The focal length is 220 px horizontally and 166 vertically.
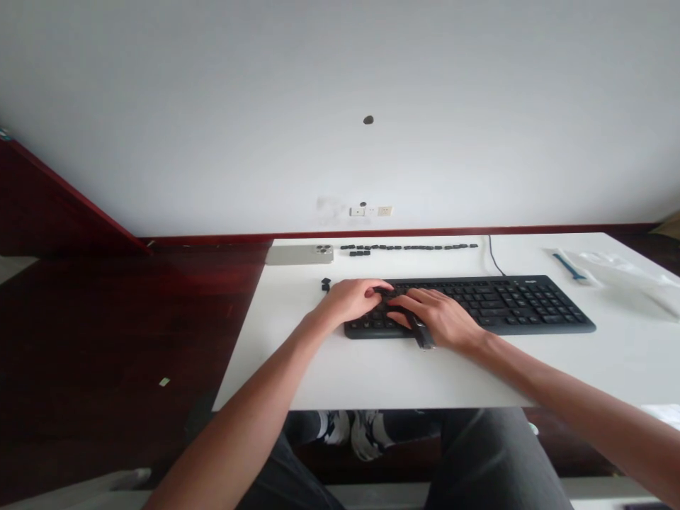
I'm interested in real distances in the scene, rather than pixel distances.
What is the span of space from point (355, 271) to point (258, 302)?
0.22 metres

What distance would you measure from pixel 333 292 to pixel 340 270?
0.14 m

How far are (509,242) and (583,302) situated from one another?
223mm

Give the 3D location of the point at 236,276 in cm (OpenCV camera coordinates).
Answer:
(-73.5, 20.0, 156.4)

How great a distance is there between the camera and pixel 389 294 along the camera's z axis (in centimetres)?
41.9

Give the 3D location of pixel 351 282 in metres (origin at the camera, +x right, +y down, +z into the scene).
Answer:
(0.019, 0.062, 0.372)

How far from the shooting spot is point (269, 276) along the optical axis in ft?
1.62

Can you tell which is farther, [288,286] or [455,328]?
[288,286]

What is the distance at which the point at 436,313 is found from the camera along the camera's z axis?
1.098 feet

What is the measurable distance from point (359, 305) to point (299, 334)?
0.10m

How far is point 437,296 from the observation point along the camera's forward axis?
0.36 metres

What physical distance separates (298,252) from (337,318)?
0.28m

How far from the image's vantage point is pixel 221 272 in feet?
5.14

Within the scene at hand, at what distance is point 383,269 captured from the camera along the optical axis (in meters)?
0.50

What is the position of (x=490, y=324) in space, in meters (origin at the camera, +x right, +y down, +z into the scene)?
(0.259, 0.158, 0.378)

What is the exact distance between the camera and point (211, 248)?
174.5cm

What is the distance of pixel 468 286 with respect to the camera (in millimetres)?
438

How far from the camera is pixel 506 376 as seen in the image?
298 mm

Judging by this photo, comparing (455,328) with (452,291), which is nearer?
(455,328)

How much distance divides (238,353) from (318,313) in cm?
16.8

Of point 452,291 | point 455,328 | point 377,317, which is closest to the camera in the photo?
point 455,328

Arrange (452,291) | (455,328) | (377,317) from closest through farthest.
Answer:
(455,328) → (377,317) → (452,291)
